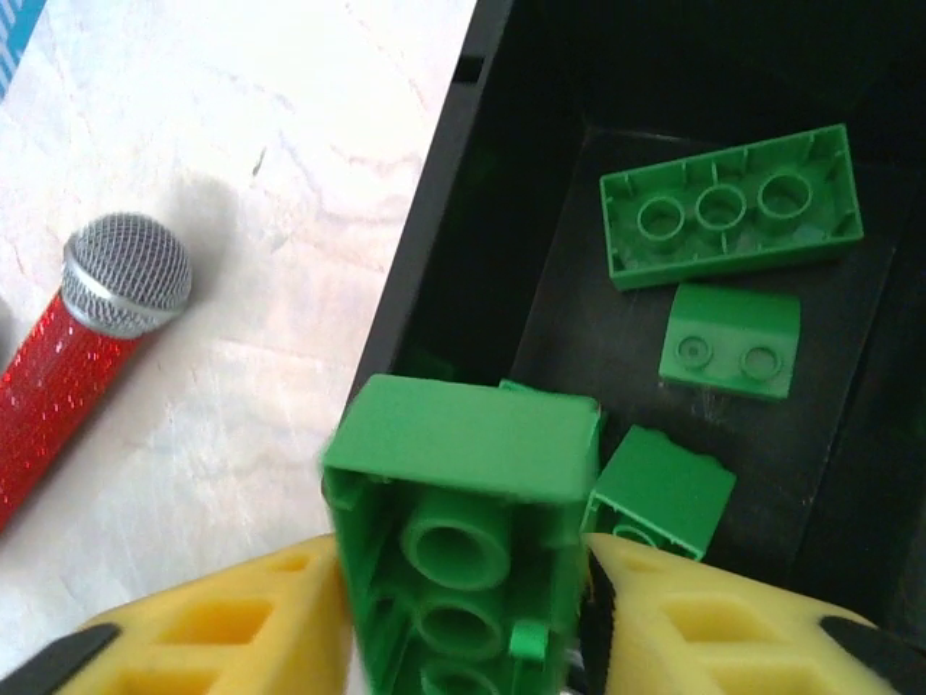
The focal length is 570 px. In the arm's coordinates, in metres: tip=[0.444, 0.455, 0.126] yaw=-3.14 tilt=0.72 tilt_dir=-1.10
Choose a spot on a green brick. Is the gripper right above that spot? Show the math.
Green brick: pixel (460, 485)
Spot straight below the gripper: (465, 563)
Offset right in the picture ≈ 0.010 m
Offset up in the picture ≈ 0.015 m
Picture right, in the arm's axes = (cos(yaw), sin(yaw)) = (cos(-3.14), sin(-3.14)) = (-1.000, -0.002)
Picture up, in the arm's axes = (-sin(yaw), cos(yaw)) = (0.002, -1.000)
Move = offset right * picture right + offset up * picture up = 0.010 * (-1.000, -0.002) + 0.015 * (0.002, -1.000) = (-0.010, -0.015) m
New position = tip + move = (0.444, 0.455) + (-0.010, -0.015) = (0.434, 0.440) m
Length of the move = sqrt((-0.010)^2 + (-0.015)^2) = 0.018 m
Lined up (within 0.02 m)? 0.018 < 0.02, so yes
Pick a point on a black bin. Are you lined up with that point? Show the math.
Black bin: pixel (434, 217)
Spot straight below the gripper: (465, 563)
Offset right in the picture ≈ -0.016 m
Offset up in the picture ≈ 0.072 m
Picture right, in the arm's axes = (cos(yaw), sin(yaw)) = (cos(-3.14), sin(-3.14)) = (-1.000, -0.002)
Picture up, in the arm's axes = (-sin(yaw), cos(yaw)) = (0.002, -1.000)
Move = offset right * picture right + offset up * picture up = -0.016 * (-1.000, -0.002) + 0.072 * (0.002, -1.000) = (0.016, -0.072) m
New position = tip + move = (0.444, 0.455) + (0.016, -0.072) = (0.460, 0.383) m
Length of the move = sqrt(0.016^2 + (-0.072)^2) = 0.074 m
Lined up (within 0.02 m)? 0.074 >= 0.02, so no
